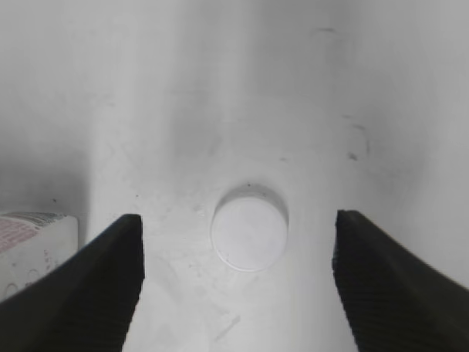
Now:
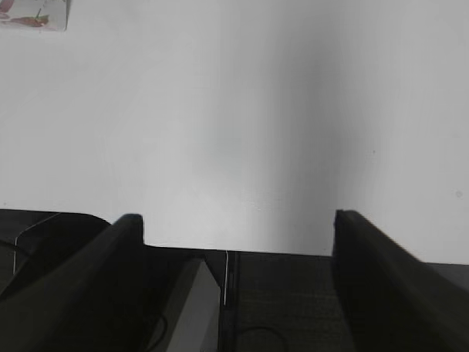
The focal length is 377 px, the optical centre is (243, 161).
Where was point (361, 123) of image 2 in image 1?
out of view
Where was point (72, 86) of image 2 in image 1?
out of view
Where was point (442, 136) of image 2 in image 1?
out of view
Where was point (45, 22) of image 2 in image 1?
hidden
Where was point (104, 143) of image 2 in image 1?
out of view
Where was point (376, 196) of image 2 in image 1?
out of view
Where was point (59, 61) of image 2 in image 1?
hidden
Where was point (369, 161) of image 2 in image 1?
out of view
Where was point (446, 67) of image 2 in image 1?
out of view
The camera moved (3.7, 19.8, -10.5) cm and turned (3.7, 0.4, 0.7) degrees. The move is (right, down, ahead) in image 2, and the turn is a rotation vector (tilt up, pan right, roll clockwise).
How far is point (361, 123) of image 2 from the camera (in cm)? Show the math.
Same point in image 1: out of view, so can't triangulate
Depth ~ 29.8 cm
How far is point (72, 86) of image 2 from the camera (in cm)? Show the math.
Same point in image 1: out of view, so can't triangulate
Depth ~ 31.0 cm
